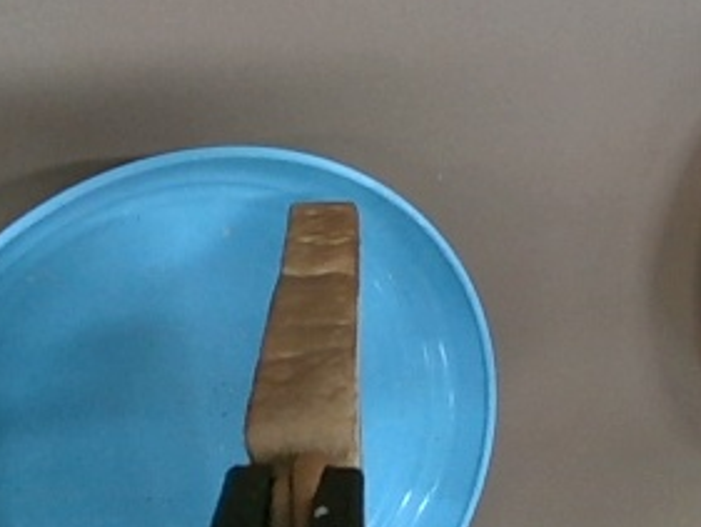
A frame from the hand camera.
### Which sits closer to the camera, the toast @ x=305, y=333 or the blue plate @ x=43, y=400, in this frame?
the toast

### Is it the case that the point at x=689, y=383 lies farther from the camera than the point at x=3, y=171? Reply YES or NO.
YES

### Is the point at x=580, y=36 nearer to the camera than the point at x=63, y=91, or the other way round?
the point at x=63, y=91

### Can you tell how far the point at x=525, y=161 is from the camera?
35.3 cm

